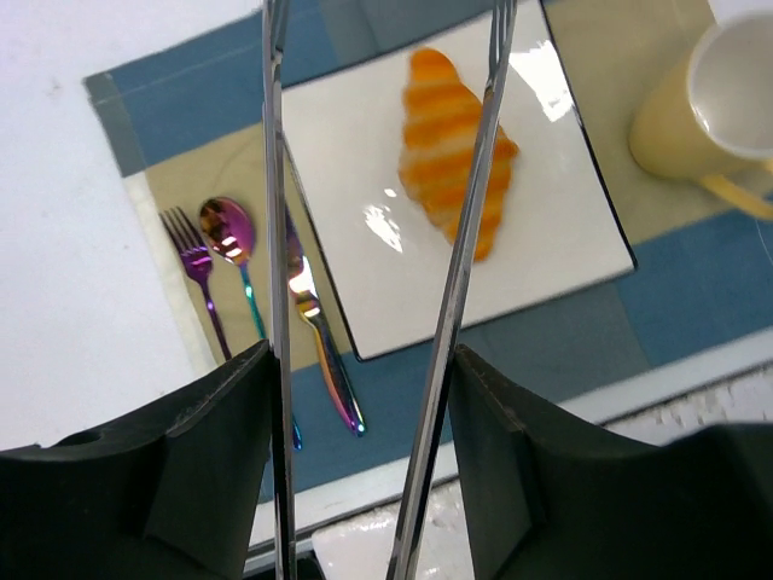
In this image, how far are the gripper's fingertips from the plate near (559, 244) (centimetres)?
24.8 cm
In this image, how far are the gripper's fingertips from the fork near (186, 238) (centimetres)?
27.7 cm
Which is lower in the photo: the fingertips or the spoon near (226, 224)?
the fingertips
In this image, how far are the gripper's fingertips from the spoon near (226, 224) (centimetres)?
24.5 cm
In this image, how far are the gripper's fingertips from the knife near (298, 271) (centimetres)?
23.3 cm
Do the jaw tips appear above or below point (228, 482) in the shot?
above
